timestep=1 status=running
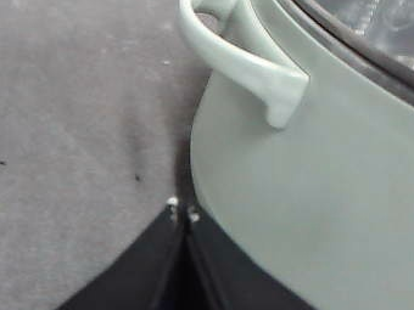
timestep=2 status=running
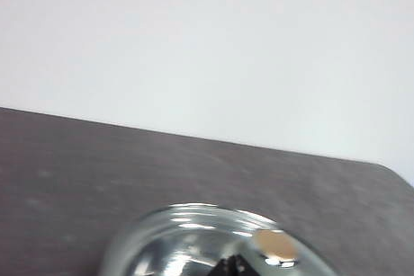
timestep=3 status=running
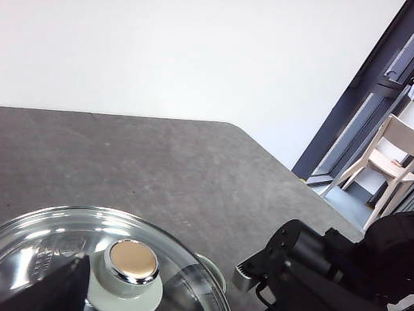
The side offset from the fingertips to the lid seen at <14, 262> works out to 14 cm to the left.
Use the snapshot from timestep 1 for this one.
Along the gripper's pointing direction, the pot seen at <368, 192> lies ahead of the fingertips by 5 cm.
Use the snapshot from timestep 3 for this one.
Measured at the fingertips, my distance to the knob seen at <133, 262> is 15 cm.
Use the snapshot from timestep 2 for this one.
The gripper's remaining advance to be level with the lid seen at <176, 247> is 22 cm.
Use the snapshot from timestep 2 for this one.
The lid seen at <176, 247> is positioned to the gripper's left.
